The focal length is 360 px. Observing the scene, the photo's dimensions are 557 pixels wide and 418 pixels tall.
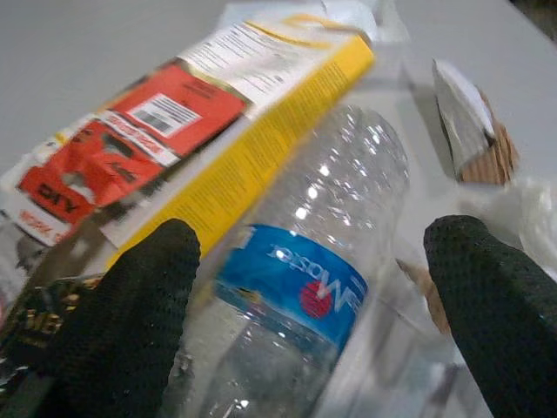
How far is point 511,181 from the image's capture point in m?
0.181

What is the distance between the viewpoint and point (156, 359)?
0.230 feet

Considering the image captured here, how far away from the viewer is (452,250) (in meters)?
0.083

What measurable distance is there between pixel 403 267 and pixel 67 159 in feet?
0.473

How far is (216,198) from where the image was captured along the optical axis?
0.152 meters

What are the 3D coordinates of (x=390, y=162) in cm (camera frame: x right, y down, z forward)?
(4.1, -1.8, 13.1)

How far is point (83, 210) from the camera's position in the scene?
0.134 meters

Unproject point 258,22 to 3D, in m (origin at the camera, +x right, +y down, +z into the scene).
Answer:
(-0.012, -0.108, 0.201)

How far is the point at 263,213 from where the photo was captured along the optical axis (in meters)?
0.120

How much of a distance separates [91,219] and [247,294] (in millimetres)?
72

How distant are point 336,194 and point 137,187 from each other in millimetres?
72

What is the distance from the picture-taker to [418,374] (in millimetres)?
123

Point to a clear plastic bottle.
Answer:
(322, 262)

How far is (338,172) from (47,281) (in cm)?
10.1

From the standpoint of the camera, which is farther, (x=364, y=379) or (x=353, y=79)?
(x=353, y=79)

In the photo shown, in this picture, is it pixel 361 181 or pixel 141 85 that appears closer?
pixel 361 181

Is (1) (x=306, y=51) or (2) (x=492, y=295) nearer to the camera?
(2) (x=492, y=295)

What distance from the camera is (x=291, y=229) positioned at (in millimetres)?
111
